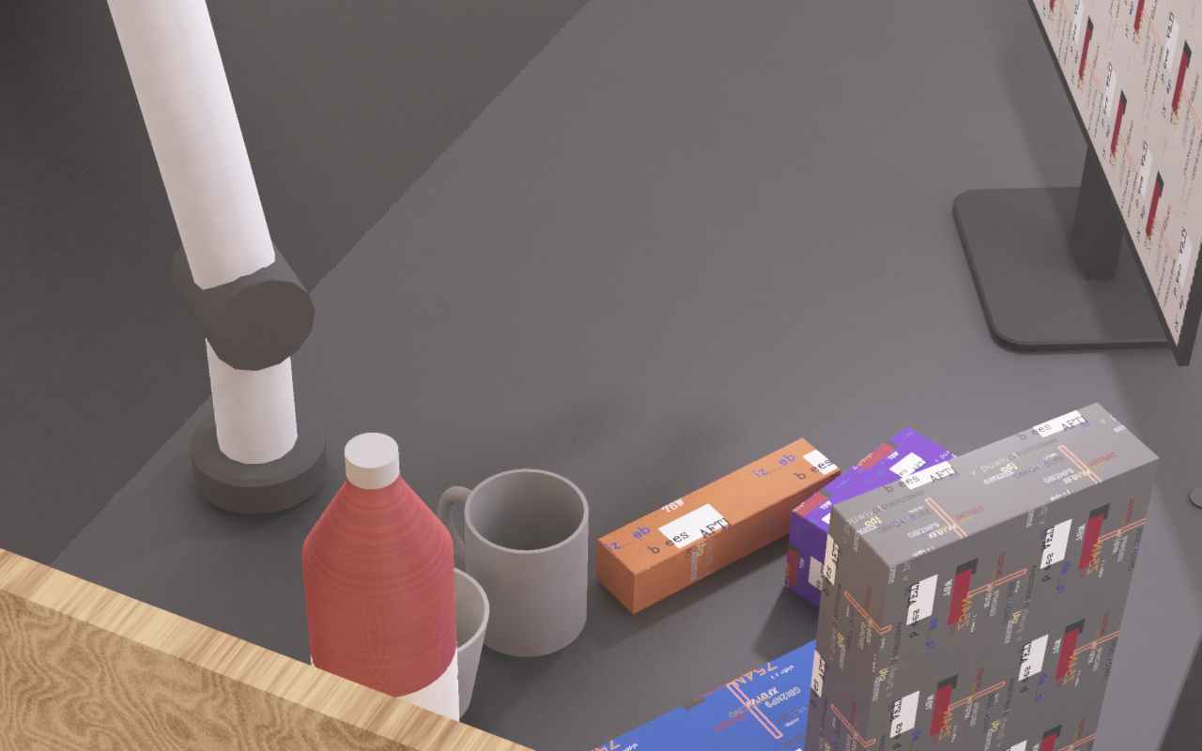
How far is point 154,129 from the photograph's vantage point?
1480 millimetres

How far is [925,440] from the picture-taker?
64.80 inches

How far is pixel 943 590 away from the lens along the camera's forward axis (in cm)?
127.5

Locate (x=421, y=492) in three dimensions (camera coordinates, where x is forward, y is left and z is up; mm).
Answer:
(1703, 135, -88)

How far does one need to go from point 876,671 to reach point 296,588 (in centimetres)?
50.2

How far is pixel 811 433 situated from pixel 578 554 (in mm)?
296

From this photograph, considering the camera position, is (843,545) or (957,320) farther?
(957,320)

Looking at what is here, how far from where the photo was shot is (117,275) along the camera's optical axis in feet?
10.40

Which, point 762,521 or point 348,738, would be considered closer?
point 348,738

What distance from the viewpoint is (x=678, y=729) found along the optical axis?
1.48 meters

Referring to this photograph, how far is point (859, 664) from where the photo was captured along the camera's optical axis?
1302 millimetres

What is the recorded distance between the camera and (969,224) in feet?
6.44

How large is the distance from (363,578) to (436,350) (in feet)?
1.86

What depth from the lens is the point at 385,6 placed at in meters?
3.75

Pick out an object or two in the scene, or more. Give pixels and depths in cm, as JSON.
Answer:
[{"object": "mug", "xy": [525, 580], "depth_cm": 152.8}, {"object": "monitor", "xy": [1133, 172], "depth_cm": 172.6}]

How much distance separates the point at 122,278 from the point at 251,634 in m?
1.66

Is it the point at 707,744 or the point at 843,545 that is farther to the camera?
the point at 707,744

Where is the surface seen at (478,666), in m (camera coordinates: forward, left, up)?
(1.567, 0.085, -0.201)
